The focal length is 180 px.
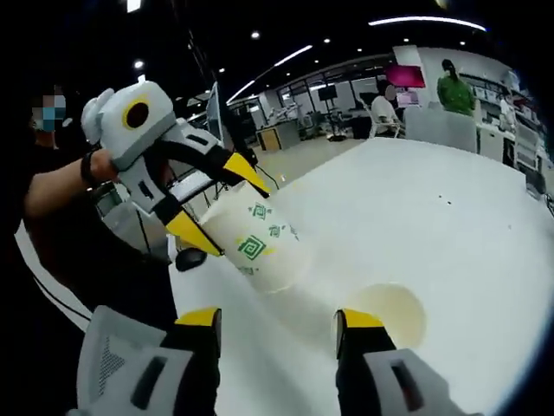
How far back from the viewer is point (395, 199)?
381mm

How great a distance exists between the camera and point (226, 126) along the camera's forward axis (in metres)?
0.552

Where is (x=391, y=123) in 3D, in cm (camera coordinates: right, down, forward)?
(129.3, -112.8, 153.4)

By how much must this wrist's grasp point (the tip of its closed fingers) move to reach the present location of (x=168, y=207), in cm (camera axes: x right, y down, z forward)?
(-10.1, -6.8, 0.2)

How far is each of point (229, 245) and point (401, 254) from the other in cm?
28.2

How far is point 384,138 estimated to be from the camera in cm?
86.0

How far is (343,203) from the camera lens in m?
0.442

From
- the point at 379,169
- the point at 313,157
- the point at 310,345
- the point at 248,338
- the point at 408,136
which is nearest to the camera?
the point at 310,345

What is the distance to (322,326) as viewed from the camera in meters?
0.214

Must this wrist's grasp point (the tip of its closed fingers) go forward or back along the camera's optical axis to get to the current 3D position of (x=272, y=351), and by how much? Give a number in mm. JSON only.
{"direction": "forward", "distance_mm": 75}

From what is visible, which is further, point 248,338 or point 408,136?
point 408,136

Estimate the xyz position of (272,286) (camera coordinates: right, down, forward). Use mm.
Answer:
(-4, 48, 133)

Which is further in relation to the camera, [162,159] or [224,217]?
[162,159]

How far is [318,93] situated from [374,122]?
2.169 m

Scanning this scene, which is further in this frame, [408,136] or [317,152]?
[317,152]

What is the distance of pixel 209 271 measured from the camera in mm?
388

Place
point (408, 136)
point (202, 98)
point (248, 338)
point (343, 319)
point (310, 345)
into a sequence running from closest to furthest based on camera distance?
point (343, 319) < point (310, 345) < point (248, 338) < point (408, 136) < point (202, 98)

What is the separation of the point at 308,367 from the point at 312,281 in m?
0.142

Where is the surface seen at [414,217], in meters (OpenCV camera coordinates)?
(0.294, -0.013, 0.311)

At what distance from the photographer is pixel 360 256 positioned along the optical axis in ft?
0.957

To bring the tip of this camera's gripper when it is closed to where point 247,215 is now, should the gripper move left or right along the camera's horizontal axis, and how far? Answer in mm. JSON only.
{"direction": "left", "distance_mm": 32}

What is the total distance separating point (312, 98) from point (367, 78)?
69.80 inches

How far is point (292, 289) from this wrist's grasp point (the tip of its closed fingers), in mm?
167

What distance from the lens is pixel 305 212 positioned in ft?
1.516

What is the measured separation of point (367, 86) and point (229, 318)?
5.317m

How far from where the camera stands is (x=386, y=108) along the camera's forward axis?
1.511 metres

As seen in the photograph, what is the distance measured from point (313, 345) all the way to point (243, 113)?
6.110 meters
